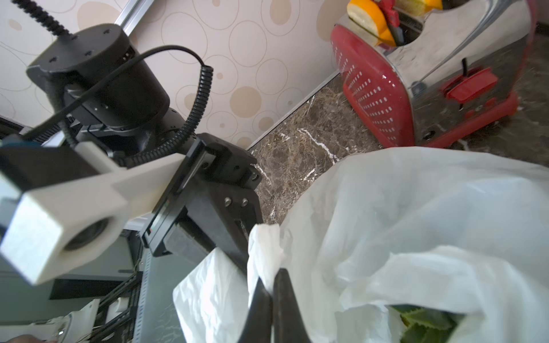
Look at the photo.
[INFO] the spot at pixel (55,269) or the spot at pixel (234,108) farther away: The spot at pixel (234,108).
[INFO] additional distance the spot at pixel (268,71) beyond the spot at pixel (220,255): 46 cm.
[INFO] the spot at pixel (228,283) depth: 12 cm.
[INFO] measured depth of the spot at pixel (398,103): 27 cm.
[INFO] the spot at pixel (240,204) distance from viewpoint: 16 cm.
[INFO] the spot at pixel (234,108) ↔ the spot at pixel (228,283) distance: 59 cm.
